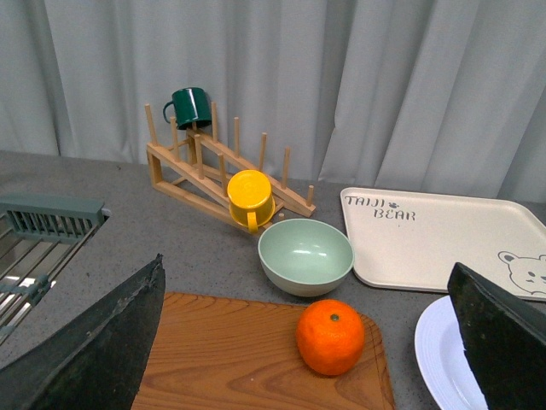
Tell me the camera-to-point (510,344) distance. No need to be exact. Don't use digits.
eight centimetres
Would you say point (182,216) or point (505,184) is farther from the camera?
point (505,184)
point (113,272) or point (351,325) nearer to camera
point (351,325)
